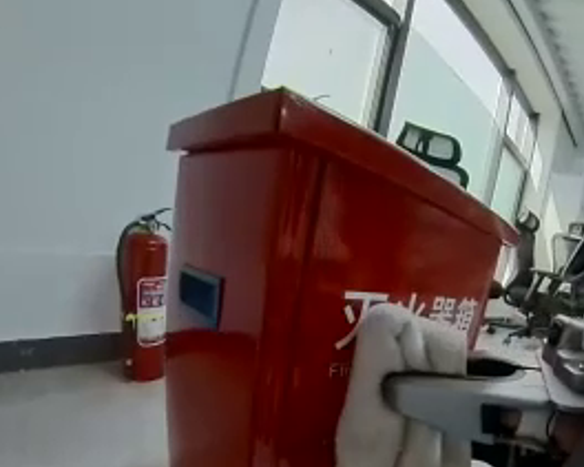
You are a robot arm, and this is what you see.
the depth at the cloth seen at (390, 421)? In meters, please. Tell me briefly.
Roughly 0.183 m from the viewpoint.

Of point (124, 264) and the box seen at (273, 317), which one is farther from the camera? Tell me briefly.
That would be point (124, 264).

Guess how far point (372, 58) is from the lens. In meters, please. Tell me briefly.
Roughly 2.001 m from the viewpoint.

Please tell me the depth of point (569, 390) as seen from the camera. In meters, please. Tell me briefly.
Point (569, 390) sits about 0.126 m away.

How much distance lies between the box seen at (273, 317) and the cloth seen at (390, 421), point to point? In meters, please. Tell me briefly.
Close to 0.103 m.

does point (91, 439) sit further than 0.2 m away from the lens
Return a boolean.
True

